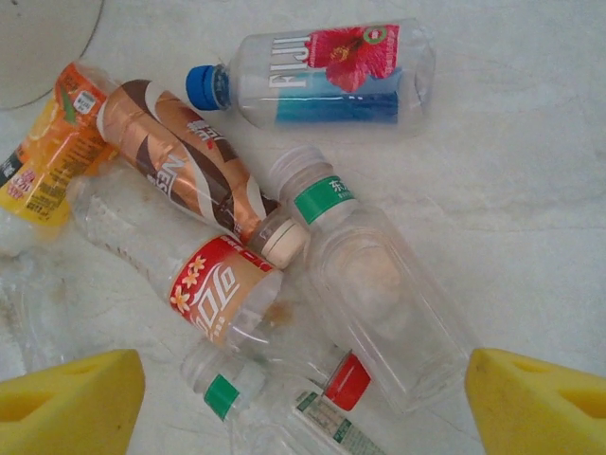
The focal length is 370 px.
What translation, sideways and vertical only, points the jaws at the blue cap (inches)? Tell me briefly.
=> I'd say 2.8 in to the left and 2.0 in up.
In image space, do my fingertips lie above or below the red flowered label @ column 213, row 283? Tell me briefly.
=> The fingertips appear below the red flowered label @ column 213, row 283 in the frame.
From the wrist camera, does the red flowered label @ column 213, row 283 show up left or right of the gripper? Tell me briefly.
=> Left, as far as I can tell.
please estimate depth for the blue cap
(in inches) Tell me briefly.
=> Close to 10.0 in.
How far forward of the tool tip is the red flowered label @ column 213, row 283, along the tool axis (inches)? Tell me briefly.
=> That'd be 4.5 in.
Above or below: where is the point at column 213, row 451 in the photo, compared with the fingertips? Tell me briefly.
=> In the photo, the point at column 213, row 451 is below the fingertips.
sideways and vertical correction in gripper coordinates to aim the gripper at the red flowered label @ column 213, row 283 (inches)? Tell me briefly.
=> Shift 2.0 in to the left and 2.1 in down.
